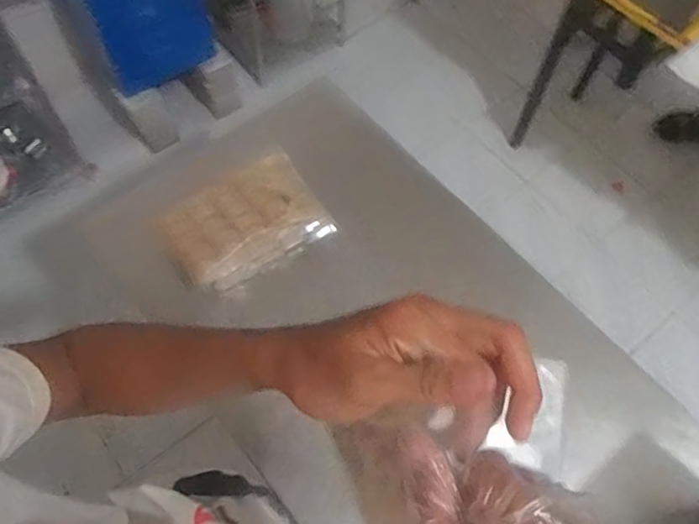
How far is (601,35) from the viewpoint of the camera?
1.984m

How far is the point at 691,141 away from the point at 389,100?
1.050 m

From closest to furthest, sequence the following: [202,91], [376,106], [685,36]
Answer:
[685,36] → [202,91] → [376,106]

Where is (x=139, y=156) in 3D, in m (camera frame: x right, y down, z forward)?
(-0.673, -0.337, 1.849)

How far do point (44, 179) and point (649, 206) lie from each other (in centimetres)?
198.2

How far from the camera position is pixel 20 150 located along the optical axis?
173.4 centimetres

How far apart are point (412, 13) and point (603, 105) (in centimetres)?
78.7

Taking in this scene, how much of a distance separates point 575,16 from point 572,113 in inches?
21.45

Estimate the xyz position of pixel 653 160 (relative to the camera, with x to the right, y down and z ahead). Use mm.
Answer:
(1069, -356, 2035)

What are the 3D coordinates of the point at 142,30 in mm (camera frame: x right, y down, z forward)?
(-705, -788, 1968)

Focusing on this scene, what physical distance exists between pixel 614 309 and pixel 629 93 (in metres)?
0.829

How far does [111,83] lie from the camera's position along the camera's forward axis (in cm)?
217.0

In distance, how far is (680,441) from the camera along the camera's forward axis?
2.540 ft

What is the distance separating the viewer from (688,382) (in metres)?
1.668

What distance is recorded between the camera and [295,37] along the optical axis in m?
2.149

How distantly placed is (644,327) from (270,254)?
1.346m

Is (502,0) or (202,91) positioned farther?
(502,0)

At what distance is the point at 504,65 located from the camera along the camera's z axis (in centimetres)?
206.6

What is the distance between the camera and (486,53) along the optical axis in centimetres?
209.5

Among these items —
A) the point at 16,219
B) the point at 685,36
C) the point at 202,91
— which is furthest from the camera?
the point at 202,91

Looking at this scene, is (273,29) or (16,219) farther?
(273,29)

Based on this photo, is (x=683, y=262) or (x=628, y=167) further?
(x=628, y=167)

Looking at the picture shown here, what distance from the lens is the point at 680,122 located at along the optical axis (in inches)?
78.73
